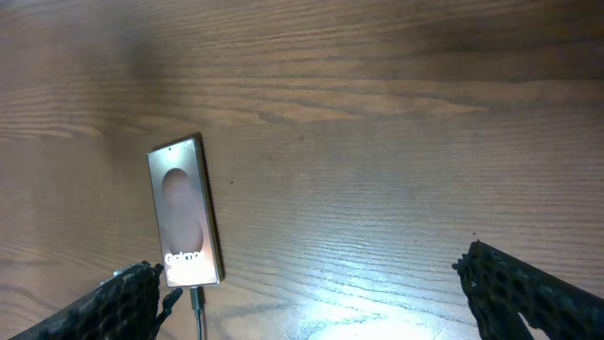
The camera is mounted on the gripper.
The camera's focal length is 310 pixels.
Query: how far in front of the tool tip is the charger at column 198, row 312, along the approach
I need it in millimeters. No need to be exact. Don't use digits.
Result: One hundred seventy-one millimetres
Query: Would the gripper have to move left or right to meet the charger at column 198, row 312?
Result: Left
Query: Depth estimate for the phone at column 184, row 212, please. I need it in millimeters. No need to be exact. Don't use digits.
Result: Three hundred forty-three millimetres
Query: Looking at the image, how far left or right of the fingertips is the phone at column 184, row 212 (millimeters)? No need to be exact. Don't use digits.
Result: Left by one hundred thirty millimetres
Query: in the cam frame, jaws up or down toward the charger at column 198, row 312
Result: Down
